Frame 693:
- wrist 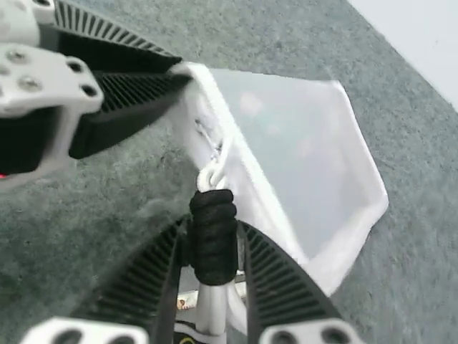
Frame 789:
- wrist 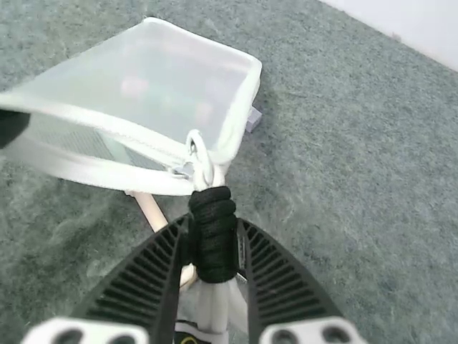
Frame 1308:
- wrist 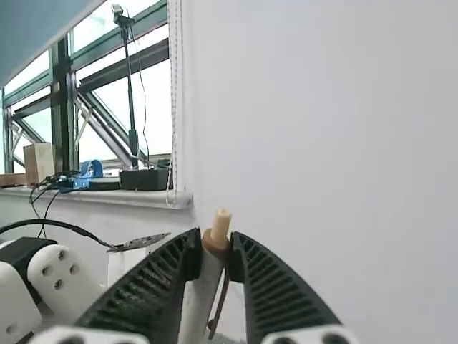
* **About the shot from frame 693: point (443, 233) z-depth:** 31.2cm
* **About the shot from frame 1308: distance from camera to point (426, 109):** 40.9cm
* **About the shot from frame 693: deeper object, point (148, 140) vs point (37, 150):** point (148, 140)
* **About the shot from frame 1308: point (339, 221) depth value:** 48.0cm
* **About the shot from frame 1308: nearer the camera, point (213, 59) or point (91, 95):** point (213, 59)
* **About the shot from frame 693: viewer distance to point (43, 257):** 22.3cm
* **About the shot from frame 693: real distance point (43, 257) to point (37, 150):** 14.4cm
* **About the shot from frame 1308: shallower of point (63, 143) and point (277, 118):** point (277, 118)
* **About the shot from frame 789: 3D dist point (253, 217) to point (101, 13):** 27.8cm
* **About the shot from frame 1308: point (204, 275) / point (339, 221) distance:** 39.2cm
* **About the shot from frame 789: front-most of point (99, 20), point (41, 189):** point (41, 189)
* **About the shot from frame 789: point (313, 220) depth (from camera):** 26.7cm
